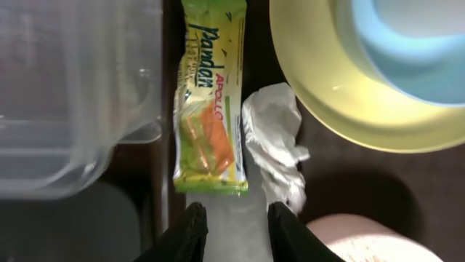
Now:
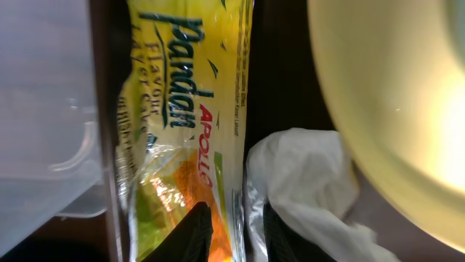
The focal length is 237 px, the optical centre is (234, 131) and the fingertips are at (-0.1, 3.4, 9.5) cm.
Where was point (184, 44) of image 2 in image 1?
[208, 41]
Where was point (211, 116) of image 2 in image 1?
[223, 78]
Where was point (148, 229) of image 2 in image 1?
[185, 145]
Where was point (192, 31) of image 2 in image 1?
[213, 34]
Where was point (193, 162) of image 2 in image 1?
[211, 107]
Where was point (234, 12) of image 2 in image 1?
[236, 24]
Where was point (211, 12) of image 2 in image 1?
[223, 24]
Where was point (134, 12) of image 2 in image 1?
[186, 23]
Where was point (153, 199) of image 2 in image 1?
[187, 130]
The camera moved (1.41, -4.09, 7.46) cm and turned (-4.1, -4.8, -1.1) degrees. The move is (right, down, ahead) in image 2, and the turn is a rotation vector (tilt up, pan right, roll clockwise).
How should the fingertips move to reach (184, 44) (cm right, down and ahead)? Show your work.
Same point in image 1: (208, 41)
Lens distortion: small
Corrected for the turn = (208, 41) rotated by (4.1, 4.8, 1.1) degrees = (229, 21)
Parallax in x = 229 - 184 = 45 px
Pixels from centre = 229 - 234 = -5 px
Depth = (focal length * move right - pixels from centre * move ahead) / parallax = (237 * 1.41 - (-5) * 7.46) / 45 = (334.17 - (-37.3)) / 45 = 371.47 / 45 = 8.3 cm
Right of the camera = (x - centre x) * depth / focal length = (184 - 234) * 8.3 / 237 = -1.8 cm
Down from the camera = (y - centre y) * depth / focal length = (44 - 131) * 8.3 / 237 = -3.0 cm
From the fingertips = (right, down, depth) - fingertips = (-1.8, -3.0, 8.3) - (-0.1, 3.4, 9.5) = (-1.7, -6.4, -1.2) cm
Is that point where the fingertips would close? no
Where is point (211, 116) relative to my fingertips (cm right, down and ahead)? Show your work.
Same point in image 1: (223, 78)
Lens distortion: small
Corrected for the turn = (223, 78) rotated by (4.1, 4.8, 1.1) degrees = (244, 60)
Parallax in y = 60 - 116 = -56 px
Pixels from centre = 60 - 131 = -71 px
Depth = (focal length * move down - pixels from centre * move ahead) / parallax = (237 * (-4.09) - (-71) * 7.46) / (-56) = (-969.33 - (-529.66)) / (-56) = -439.67 / (-56) = 7.9 cm
Right of the camera = (x - centre x) * depth / focal length = (211 - 234) * 7.9 / 237 = -0.8 cm
Down from the camera = (y - centre y) * depth / focal length = (116 - 131) * 7.9 / 237 = -0.5 cm
From the fingertips = (right, down, depth) - fingertips = (-0.8, -0.5, 7.9) - (-0.1, 3.4, 9.5) = (-0.7, -3.9, -1.6) cm
Is that point where the fingertips would close? no
